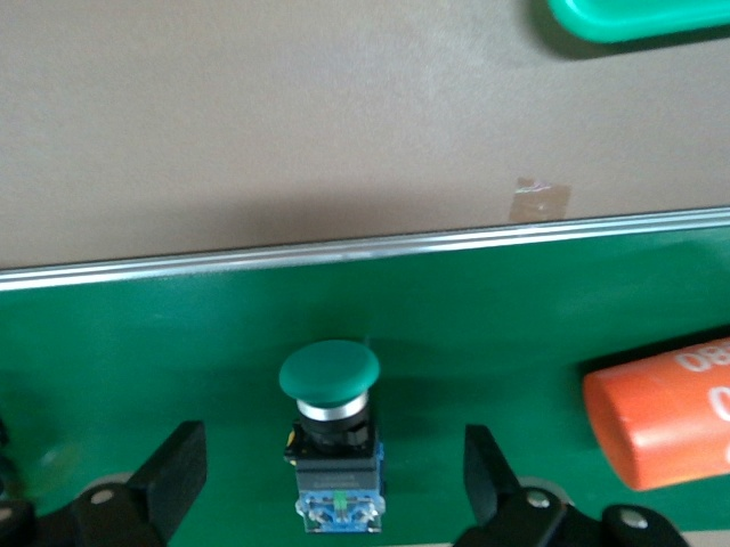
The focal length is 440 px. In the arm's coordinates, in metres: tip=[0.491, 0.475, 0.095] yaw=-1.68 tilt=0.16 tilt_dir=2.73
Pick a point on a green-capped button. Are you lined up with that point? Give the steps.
Green-capped button: at (331, 439)
Where the gripper would land: (340, 423)
Offset right in the picture ≈ -0.004 m
Offset up in the picture ≈ -0.008 m
Picture right, in the arm's axes = (cos(yaw), sin(yaw)) = (cos(-1.68), sin(-1.68)) = (-0.109, -0.994)
Picture up, in the arm's axes = (-sin(yaw), cos(yaw)) = (0.994, -0.109)
Move = offset right · picture right + offset up · picture up = -0.004 · (-0.109, -0.994) + (-0.008) · (0.994, -0.109) = (-0.008, 0.005) m
Goal = tip + move = (0.491, 0.475) + (-0.008, 0.005) = (0.483, 0.480) m
Distance to move = √((-0.008)² + 0.005²) = 0.009 m
Lined up (within 0.02 m)? 0.009 < 0.02, so yes
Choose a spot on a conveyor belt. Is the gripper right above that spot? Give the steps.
Conveyor belt: at (513, 308)
Where the gripper would land: (340, 423)
Offset right in the picture ≈ 0.070 m
Offset up in the picture ≈ 0.039 m
Picture right, in the arm's axes = (cos(yaw), sin(yaw)) = (cos(-1.68), sin(-1.68)) = (-0.109, -0.994)
Picture up, in the arm's axes = (-sin(yaw), cos(yaw)) = (0.994, -0.109)
Move = offset right · picture right + offset up · picture up = 0.070 · (-0.109, -0.994) + 0.039 · (0.994, -0.109) = (0.031, -0.074) m
Goal = tip + move = (0.491, 0.475) + (0.031, -0.074) = (0.522, 0.401) m
Distance to move = √(0.031² + (-0.074)²) = 0.080 m
Lined up (within 0.02 m)? 0.080 ≥ 0.02, so no
